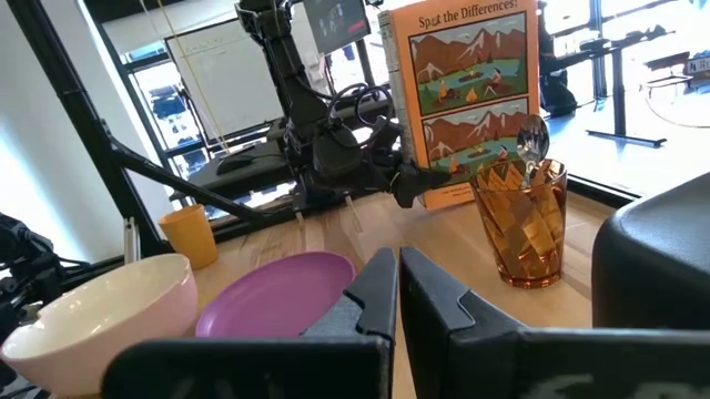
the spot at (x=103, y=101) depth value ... 121.3 inches
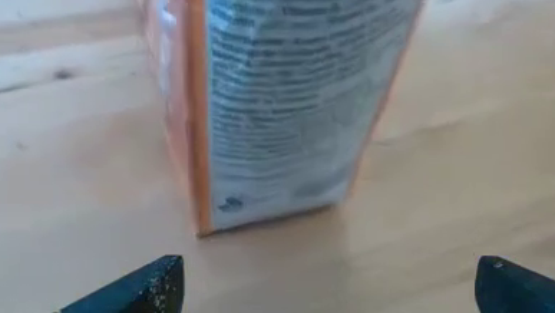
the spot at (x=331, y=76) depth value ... 4.6 inches
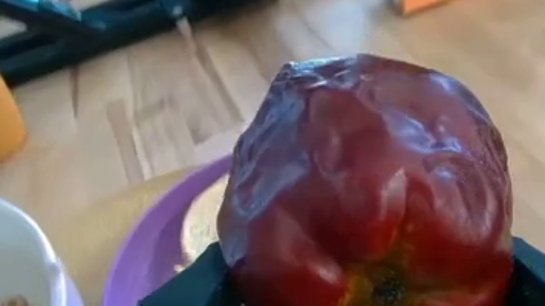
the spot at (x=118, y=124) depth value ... 17.1 inches
